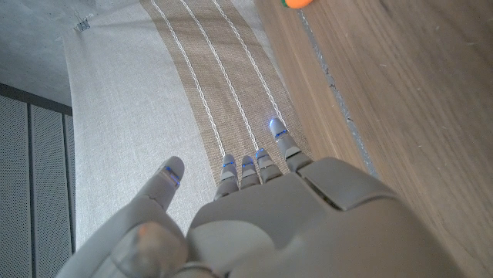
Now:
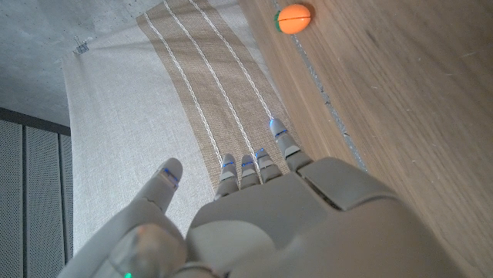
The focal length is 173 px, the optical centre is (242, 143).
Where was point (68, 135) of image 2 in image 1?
[71, 115]
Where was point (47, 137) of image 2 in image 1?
[52, 115]
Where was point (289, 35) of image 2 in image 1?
[295, 12]
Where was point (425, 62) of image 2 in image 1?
[444, 30]
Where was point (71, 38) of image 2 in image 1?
[71, 15]
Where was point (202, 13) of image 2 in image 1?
out of view
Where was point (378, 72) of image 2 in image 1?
[389, 47]
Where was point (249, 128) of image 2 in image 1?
[251, 114]
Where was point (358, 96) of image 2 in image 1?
[365, 77]
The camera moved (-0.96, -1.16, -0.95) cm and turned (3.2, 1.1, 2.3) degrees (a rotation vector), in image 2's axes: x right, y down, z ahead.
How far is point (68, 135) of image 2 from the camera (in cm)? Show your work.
Match in image 1: (71, 115)
Lens distortion: small
With the camera's turn undone = (71, 115) rotated by (-3.2, -1.1, -2.3) degrees = (65, 131)
Disparity in y = 131 − 135 = -4 px, too small to triangulate
Depth by eye ≈ 137.8 cm
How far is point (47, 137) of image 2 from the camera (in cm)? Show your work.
Match in image 1: (52, 115)
Lens distortion: small
With the camera's turn undone = (52, 115) rotated by (-3.2, -1.1, -2.3) degrees = (45, 132)
Disparity in y = 132 − 137 = -5 px, too small to triangulate
Depth by eye ≈ 124.2 cm
